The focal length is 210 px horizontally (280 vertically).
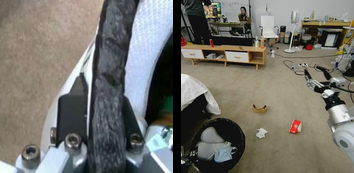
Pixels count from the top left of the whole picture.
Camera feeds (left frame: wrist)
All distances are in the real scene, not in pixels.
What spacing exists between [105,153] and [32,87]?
462mm

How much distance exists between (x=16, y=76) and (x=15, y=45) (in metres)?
0.079

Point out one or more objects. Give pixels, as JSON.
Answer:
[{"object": "green-capped bottle", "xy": [172, 126]}, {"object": "white mesh shoe sole", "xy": [162, 10]}]

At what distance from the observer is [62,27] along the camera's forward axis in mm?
653

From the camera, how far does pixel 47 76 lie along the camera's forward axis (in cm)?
56.1

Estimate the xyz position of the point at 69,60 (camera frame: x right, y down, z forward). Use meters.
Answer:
(-0.050, -0.056, 0.609)

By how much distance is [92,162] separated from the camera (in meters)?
0.097

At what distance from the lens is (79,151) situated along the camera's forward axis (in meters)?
0.101

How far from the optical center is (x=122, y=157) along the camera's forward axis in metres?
0.095

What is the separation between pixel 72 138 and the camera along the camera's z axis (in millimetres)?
104

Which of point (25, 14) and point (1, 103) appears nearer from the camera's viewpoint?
point (1, 103)

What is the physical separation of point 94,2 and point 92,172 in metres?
0.701

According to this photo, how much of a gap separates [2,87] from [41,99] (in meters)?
0.098

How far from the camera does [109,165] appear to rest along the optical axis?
0.094m

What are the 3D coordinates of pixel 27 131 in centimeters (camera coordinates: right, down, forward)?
(-13.9, 7.9, 48.2)

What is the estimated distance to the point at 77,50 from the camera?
634 millimetres

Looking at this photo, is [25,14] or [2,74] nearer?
[2,74]
